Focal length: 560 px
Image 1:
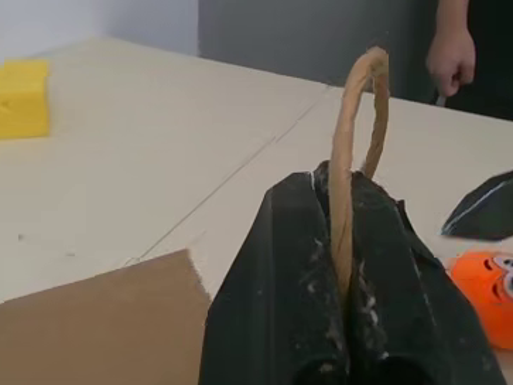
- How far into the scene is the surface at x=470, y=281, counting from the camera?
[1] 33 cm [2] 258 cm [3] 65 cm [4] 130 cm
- 1
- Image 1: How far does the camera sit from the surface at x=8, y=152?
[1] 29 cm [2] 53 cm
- 2
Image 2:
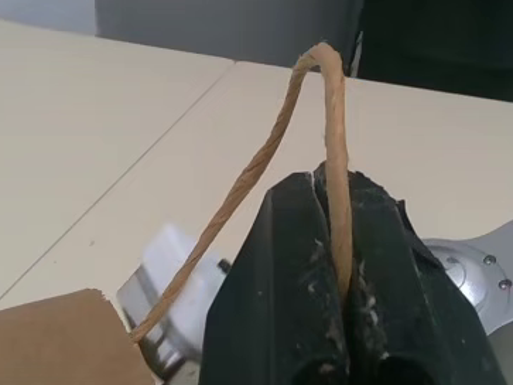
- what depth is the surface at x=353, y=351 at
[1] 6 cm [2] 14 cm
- 1
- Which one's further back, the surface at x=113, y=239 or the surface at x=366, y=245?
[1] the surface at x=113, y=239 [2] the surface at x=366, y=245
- 1
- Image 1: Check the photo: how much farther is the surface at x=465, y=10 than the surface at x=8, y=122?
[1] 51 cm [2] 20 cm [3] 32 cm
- 3
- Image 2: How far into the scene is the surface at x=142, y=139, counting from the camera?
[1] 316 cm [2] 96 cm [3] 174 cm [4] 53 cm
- 4
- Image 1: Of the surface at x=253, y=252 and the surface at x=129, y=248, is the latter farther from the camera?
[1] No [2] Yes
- 2
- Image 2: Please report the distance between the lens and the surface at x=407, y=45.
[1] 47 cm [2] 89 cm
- 2
